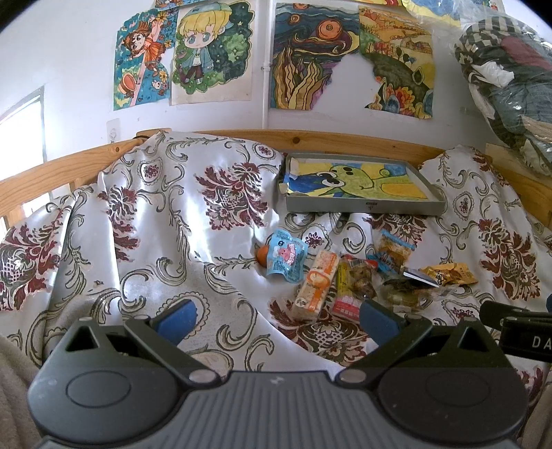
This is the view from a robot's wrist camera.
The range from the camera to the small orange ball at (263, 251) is 40.1 centimetres.
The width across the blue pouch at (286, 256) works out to 6.3 centimetres.
